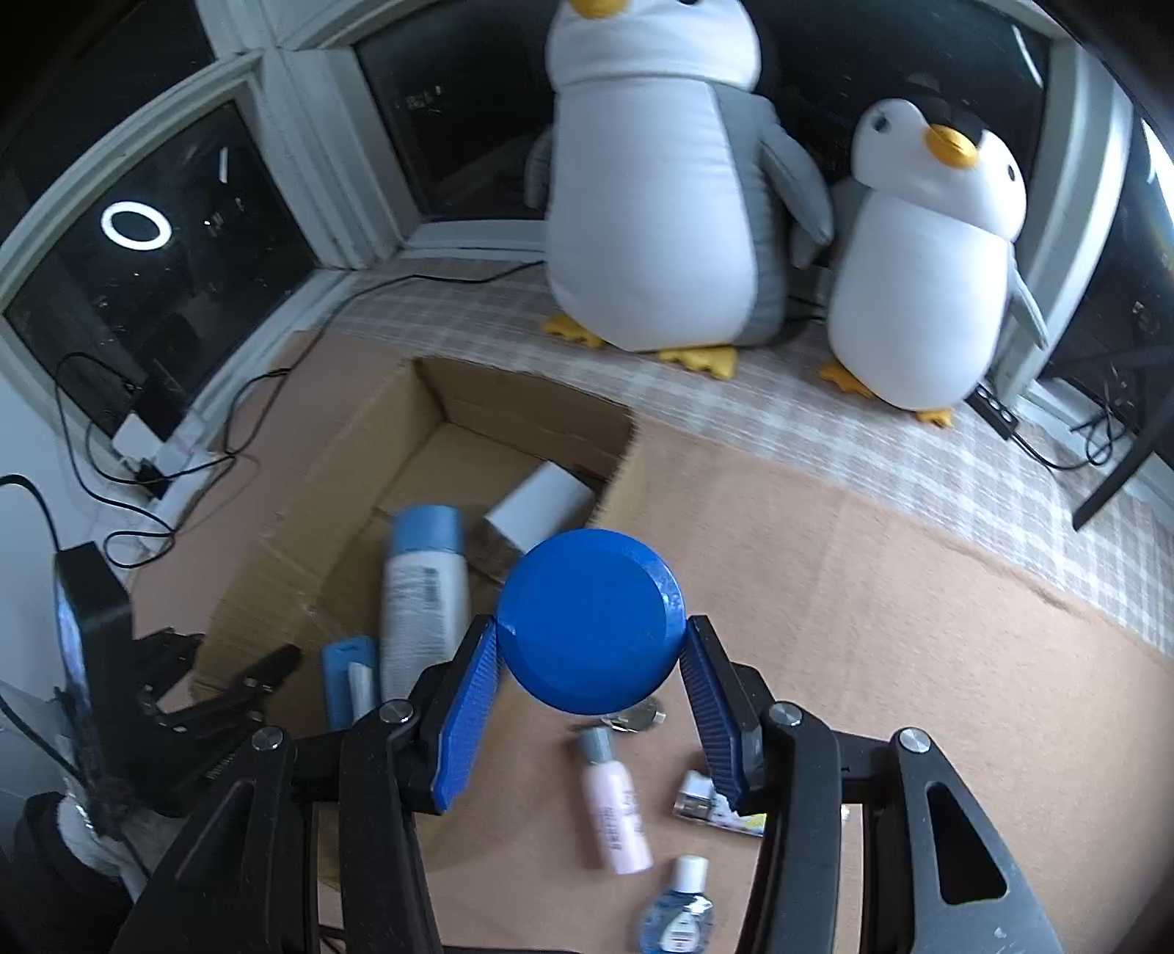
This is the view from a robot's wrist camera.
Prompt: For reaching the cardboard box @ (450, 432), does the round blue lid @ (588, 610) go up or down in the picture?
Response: up

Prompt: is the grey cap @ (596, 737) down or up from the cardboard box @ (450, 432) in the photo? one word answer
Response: down

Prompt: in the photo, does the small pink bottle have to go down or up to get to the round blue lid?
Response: up

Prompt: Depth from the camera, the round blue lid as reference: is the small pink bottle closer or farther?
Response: farther

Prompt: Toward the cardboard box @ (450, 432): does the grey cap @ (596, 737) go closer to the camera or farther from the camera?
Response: farther

